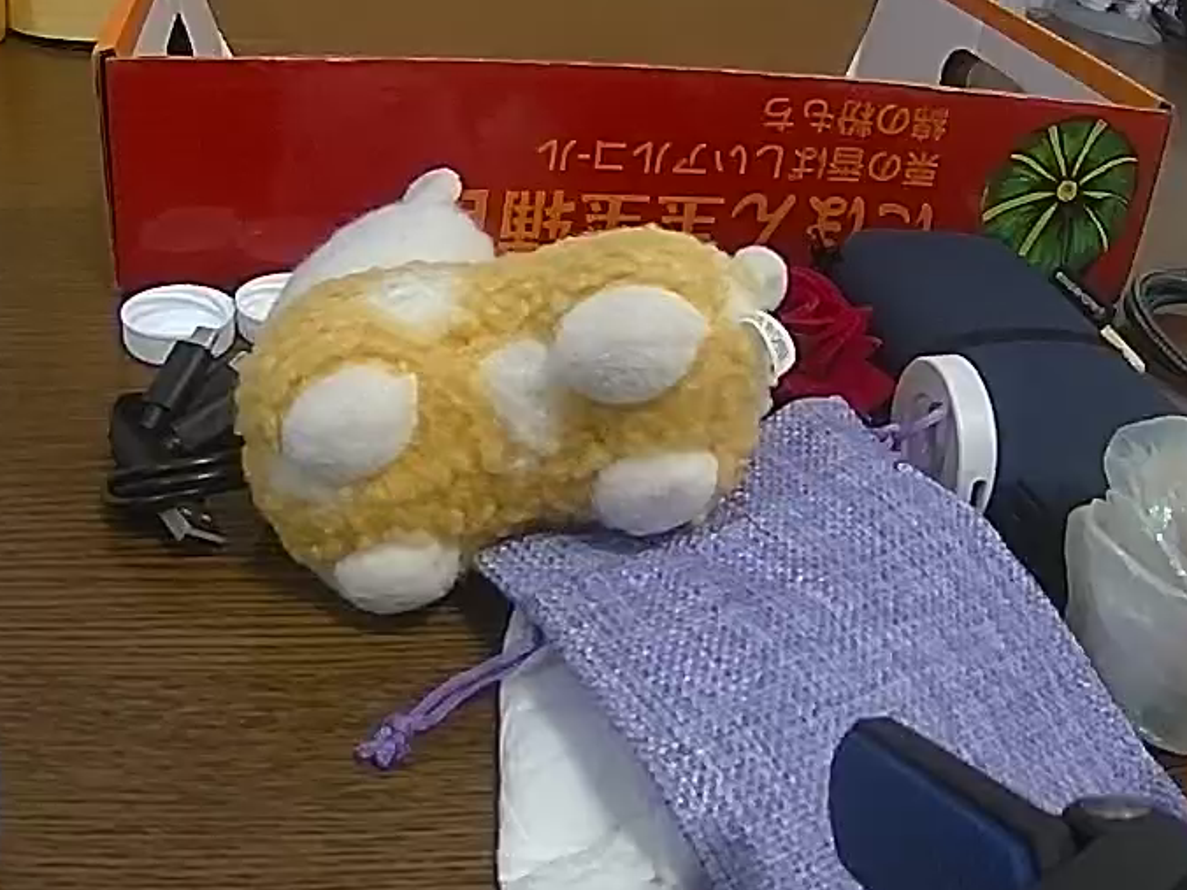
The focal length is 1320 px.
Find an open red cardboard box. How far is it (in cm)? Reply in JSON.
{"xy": [601, 150], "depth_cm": 35.4}
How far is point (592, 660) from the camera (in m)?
0.210
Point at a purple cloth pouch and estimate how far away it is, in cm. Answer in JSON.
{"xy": [794, 624], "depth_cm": 21.4}
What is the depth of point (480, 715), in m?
0.234
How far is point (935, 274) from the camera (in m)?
0.335
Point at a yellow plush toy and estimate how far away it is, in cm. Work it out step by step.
Location: (513, 404)
Opposite edges: (253, 353), (739, 471)
Size in the image = √((739 - 253)² + (471 - 353)²) = 500 px
True size ≈ 9.2 cm
Distance = focal length · true size / size in the image = 1320 · 9.2 / 500 = 24.3 cm
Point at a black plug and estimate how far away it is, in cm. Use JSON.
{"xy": [171, 448], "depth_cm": 28.2}
